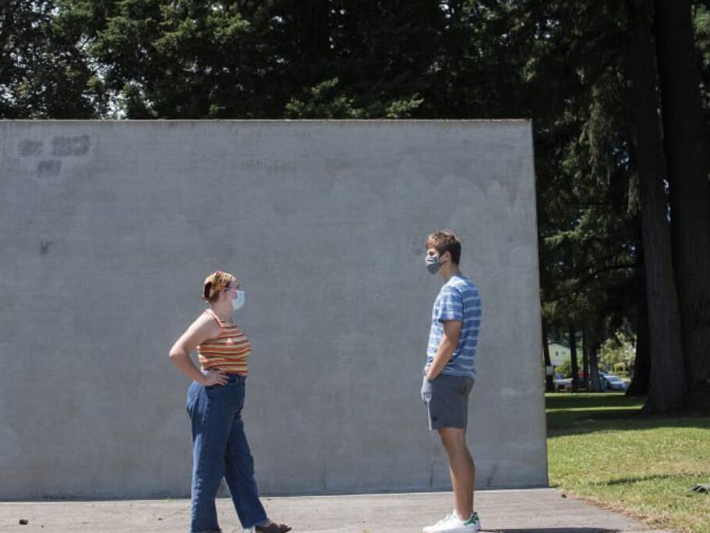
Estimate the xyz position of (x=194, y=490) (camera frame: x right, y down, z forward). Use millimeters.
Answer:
(-1011, 1409, 5653)

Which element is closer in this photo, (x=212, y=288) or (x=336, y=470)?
(x=212, y=288)

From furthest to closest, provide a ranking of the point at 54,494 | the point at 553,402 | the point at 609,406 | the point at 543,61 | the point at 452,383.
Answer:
the point at 553,402 → the point at 609,406 → the point at 543,61 → the point at 54,494 → the point at 452,383

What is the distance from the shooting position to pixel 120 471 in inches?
325

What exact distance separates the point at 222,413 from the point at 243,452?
0.34 meters

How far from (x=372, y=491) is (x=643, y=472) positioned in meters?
2.97

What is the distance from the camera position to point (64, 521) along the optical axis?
6.78m

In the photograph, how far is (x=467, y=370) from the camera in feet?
18.9

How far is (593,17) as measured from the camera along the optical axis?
2017 cm

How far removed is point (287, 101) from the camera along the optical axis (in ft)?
61.7

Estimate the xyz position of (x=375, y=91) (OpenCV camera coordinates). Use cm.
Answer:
(42, -357, 1825)

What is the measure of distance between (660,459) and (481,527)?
529 cm

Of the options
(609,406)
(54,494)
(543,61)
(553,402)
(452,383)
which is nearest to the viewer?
(452,383)

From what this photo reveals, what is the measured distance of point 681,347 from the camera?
65.3ft

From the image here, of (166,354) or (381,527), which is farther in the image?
(166,354)

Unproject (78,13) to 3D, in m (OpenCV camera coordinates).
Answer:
(-6.41, -5.86, 20.58)

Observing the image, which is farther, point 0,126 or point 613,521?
point 0,126

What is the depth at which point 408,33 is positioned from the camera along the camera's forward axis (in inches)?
743

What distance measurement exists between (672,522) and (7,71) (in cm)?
2067

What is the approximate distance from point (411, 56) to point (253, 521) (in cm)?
1525

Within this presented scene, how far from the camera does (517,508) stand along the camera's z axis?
7.06 metres

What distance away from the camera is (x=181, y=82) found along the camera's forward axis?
763 inches

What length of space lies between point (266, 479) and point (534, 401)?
260 centimetres
